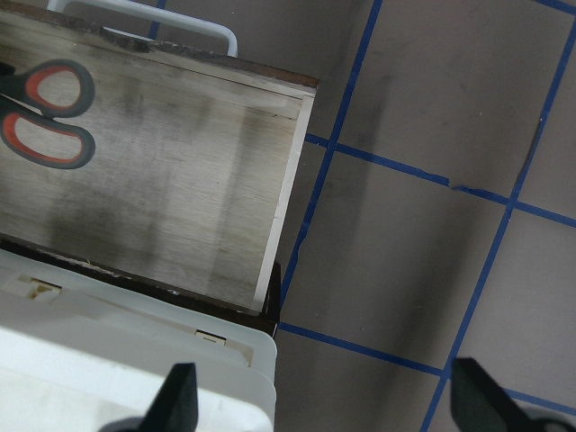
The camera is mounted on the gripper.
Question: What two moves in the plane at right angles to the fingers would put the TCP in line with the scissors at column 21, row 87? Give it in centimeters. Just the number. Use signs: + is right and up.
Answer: [-26.8, 15.8]

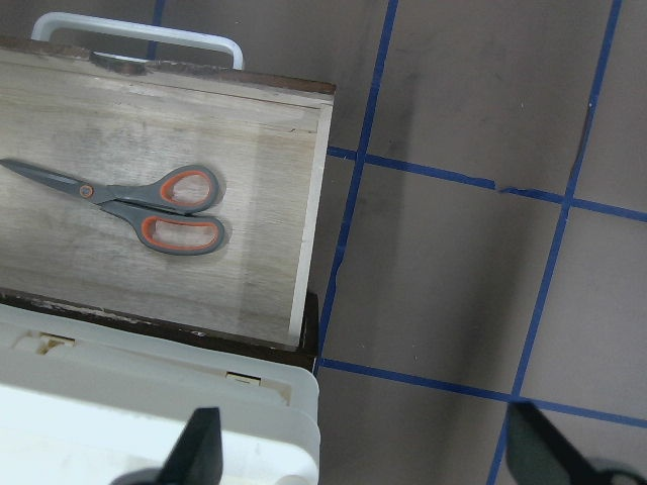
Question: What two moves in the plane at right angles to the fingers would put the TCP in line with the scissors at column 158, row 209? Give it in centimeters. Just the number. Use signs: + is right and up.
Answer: [-15.9, 6.4]

